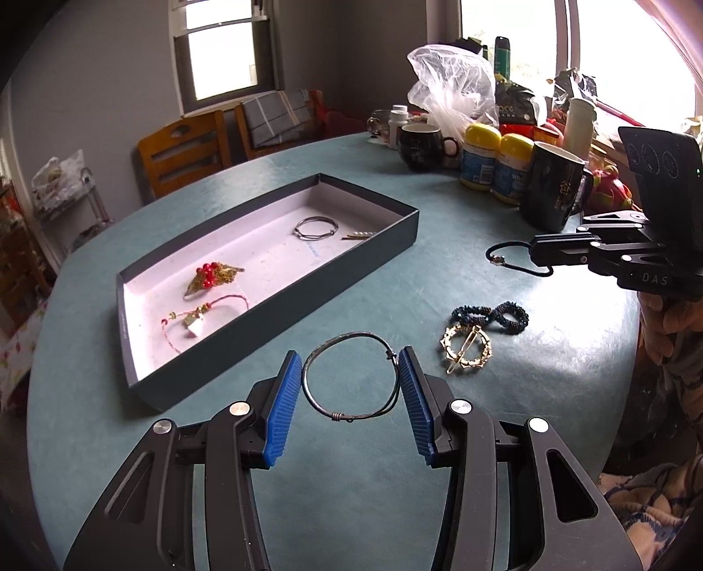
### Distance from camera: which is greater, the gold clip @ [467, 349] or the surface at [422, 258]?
The surface at [422, 258].

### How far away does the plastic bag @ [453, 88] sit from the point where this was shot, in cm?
38.3 centimeters.

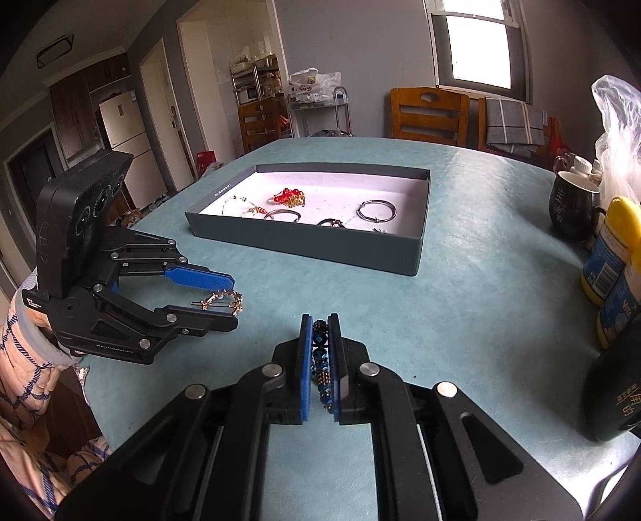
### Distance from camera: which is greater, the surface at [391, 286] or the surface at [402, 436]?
The surface at [391, 286].

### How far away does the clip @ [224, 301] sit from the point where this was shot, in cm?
20.2 centimeters.

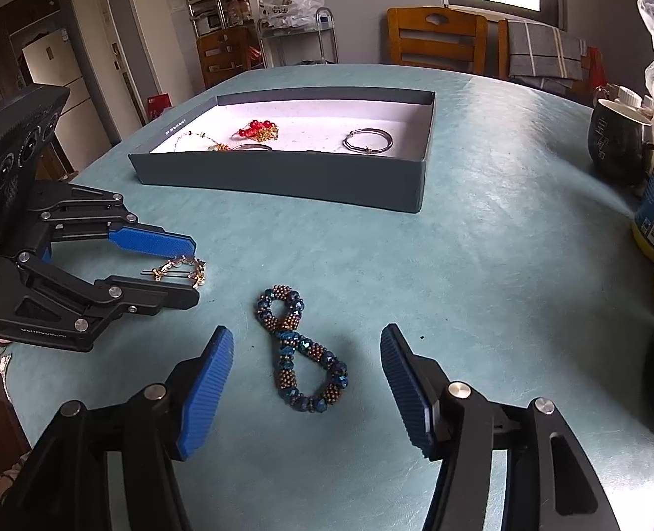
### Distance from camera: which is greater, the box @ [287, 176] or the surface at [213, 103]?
The surface at [213, 103].

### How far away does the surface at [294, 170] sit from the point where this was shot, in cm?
20.9 centimeters.

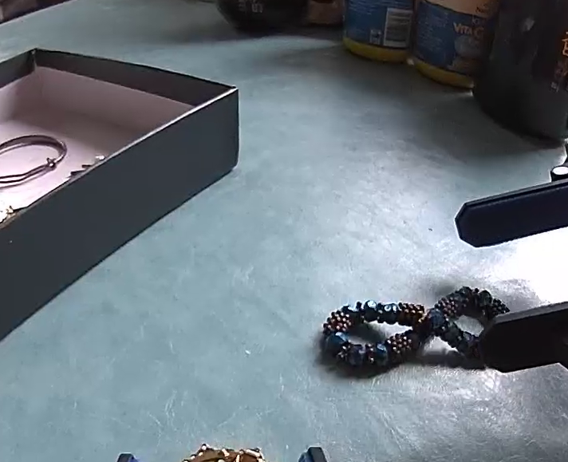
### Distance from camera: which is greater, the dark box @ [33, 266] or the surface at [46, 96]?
The surface at [46, 96].

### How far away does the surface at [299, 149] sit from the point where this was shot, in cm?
25.4 centimeters.

